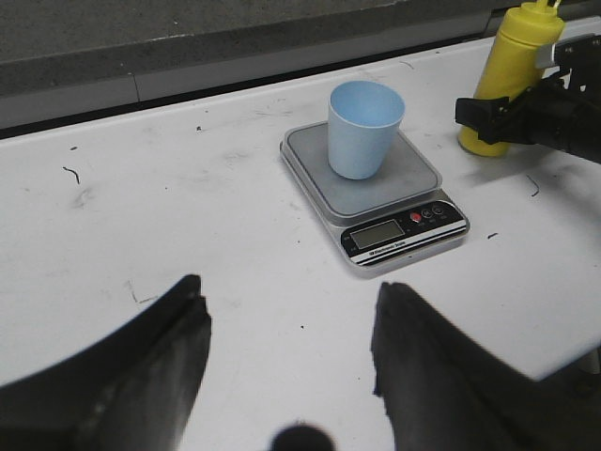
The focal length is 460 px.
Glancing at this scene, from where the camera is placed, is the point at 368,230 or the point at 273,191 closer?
the point at 368,230

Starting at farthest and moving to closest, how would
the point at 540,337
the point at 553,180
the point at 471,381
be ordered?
the point at 553,180 → the point at 540,337 → the point at 471,381

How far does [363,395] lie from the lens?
1.253 feet

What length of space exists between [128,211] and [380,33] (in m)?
0.454

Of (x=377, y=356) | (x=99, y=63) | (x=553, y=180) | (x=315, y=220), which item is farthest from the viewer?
(x=553, y=180)

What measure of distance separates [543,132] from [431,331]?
0.478 metres

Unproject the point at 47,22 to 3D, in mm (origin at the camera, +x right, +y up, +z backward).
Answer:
(-301, 216, -551)

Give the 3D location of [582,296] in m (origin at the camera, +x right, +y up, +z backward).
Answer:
(0.280, -0.091, -0.463)

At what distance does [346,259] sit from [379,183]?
0.328ft

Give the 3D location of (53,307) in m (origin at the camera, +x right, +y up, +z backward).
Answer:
(-0.221, -0.092, -0.413)

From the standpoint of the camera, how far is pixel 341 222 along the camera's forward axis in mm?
468

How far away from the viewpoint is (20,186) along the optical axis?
50.5 cm

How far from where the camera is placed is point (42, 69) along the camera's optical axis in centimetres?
51.5

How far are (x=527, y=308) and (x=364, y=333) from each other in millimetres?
165

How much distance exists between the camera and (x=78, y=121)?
59.1 cm

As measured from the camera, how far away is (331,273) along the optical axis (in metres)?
0.458

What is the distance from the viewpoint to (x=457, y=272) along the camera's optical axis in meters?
0.472

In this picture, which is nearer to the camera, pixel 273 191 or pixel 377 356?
pixel 377 356

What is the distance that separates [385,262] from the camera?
1.474 ft

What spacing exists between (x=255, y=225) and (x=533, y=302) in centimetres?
28.9

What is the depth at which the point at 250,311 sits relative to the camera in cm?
42.5

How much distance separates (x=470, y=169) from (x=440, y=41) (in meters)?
0.306

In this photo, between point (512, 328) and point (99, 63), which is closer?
point (512, 328)
